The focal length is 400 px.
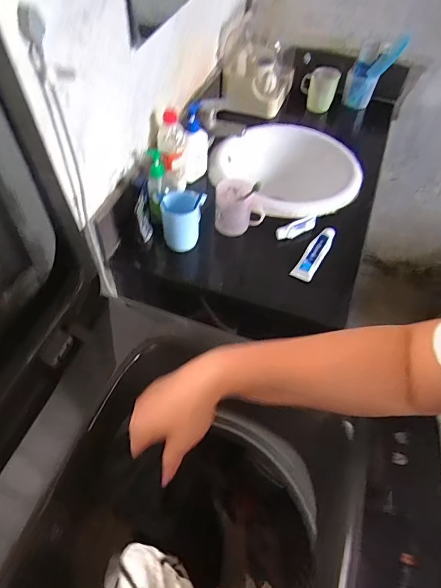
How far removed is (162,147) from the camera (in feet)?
3.247

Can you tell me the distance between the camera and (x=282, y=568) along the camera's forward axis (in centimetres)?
79.8

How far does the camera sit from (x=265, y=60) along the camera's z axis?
1.282 meters

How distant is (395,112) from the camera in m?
1.420

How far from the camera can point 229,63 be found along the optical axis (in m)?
1.347

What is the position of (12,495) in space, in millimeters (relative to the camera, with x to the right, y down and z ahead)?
(-676, 656, 1214)

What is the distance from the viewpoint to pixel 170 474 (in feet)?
1.230

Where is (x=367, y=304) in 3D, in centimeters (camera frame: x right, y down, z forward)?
(61.5, 4.8, 172.6)

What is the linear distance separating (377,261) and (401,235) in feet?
0.462

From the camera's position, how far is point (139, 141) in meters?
0.900

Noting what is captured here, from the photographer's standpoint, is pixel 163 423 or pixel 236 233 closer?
pixel 163 423

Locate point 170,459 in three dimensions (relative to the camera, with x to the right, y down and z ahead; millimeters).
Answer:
(-49, 159, 370)

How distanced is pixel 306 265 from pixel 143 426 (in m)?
0.632

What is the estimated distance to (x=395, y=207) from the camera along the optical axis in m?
1.659

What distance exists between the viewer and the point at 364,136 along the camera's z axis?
148.4cm

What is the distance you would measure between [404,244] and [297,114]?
2.443 feet

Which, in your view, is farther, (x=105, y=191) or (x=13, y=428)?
(x=105, y=191)

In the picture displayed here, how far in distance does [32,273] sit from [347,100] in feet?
3.858

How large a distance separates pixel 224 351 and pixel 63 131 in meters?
0.490

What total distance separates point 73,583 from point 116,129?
826 millimetres

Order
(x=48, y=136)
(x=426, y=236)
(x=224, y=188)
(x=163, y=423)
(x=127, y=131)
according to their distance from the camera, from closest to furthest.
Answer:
(x=163, y=423), (x=48, y=136), (x=127, y=131), (x=224, y=188), (x=426, y=236)

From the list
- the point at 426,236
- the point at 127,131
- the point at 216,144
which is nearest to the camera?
the point at 127,131

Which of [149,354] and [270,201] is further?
[270,201]
